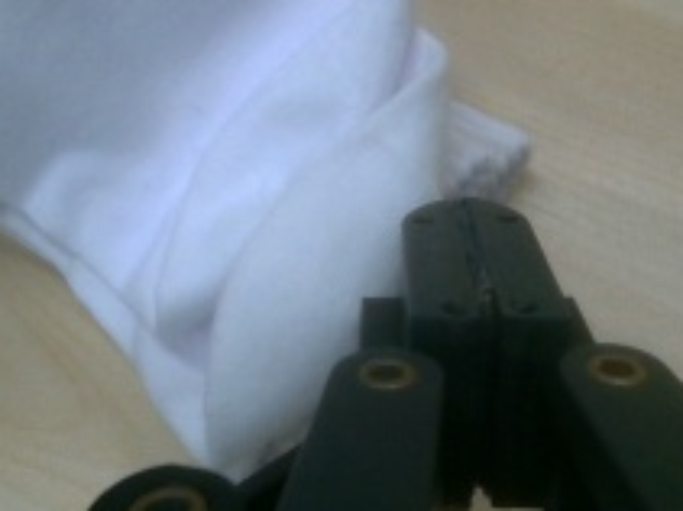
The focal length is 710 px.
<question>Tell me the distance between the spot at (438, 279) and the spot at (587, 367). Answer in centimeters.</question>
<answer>1.9 centimeters</answer>
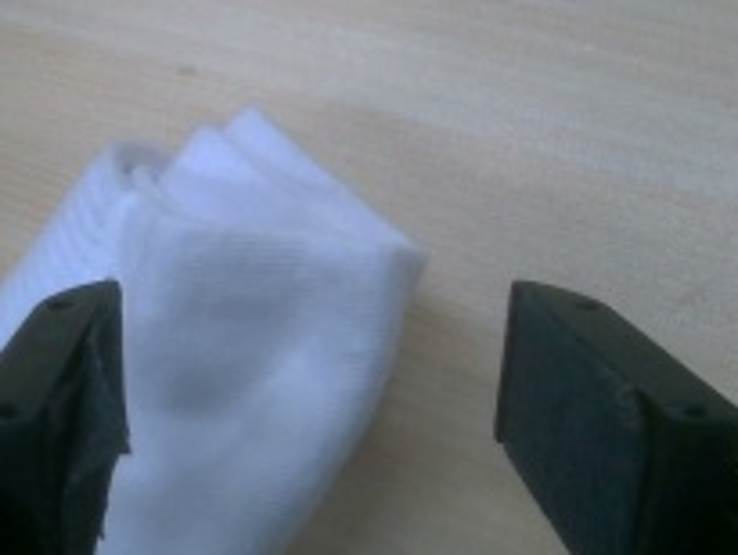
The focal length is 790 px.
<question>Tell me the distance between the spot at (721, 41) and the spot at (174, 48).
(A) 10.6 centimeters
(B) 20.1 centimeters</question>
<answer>(A) 10.6 centimeters</answer>
